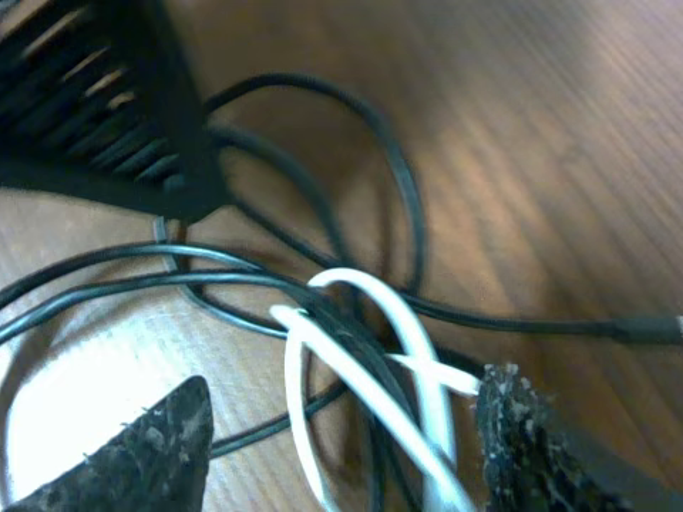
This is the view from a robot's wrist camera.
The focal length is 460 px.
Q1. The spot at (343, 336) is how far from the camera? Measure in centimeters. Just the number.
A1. 13.7

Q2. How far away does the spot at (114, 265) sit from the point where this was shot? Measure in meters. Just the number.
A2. 0.157

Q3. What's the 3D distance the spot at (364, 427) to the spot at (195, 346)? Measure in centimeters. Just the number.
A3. 6.1

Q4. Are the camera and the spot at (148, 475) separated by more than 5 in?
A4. No.

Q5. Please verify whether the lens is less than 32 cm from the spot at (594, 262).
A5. Yes.

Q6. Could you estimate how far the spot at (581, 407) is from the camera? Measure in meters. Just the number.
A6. 0.156

